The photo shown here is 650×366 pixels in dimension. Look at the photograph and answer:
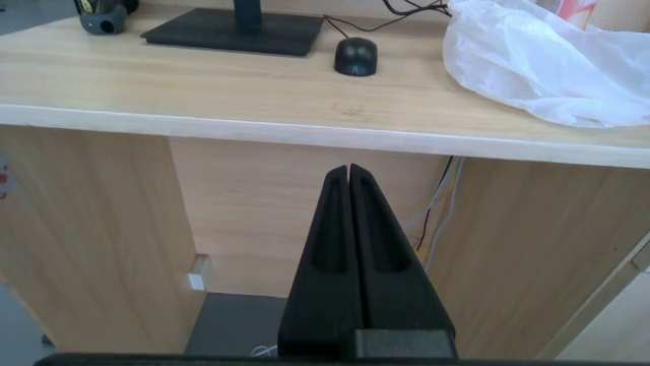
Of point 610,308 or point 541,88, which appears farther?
point 610,308

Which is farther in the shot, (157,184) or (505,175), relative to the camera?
(157,184)

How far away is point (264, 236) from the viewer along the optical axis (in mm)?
1075

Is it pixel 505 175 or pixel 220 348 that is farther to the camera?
pixel 220 348

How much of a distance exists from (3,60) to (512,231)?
2.604 ft

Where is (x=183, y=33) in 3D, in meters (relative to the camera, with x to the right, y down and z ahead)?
(-0.190, -0.209, 0.442)

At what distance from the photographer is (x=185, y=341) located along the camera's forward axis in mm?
1092

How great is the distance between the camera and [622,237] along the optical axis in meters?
0.407

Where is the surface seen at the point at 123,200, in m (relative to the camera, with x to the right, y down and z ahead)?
(-0.427, 0.028, 0.697)

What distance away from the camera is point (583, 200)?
465 millimetres

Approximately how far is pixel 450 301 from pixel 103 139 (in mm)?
890

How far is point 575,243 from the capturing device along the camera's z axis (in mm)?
478

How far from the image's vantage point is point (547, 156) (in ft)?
0.902

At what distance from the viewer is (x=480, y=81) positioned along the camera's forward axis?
32.0cm

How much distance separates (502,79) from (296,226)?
80.8 cm

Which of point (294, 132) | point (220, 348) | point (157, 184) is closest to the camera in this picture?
point (294, 132)

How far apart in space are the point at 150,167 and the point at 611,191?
874 millimetres

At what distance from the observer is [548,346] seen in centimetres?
52.3

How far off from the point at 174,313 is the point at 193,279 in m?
0.130

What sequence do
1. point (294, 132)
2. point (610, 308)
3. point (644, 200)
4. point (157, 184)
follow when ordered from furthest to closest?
point (157, 184)
point (610, 308)
point (644, 200)
point (294, 132)

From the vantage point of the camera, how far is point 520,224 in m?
0.602

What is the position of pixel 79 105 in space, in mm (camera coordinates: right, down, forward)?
(-214, -72, 285)

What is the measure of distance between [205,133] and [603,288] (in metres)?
0.528
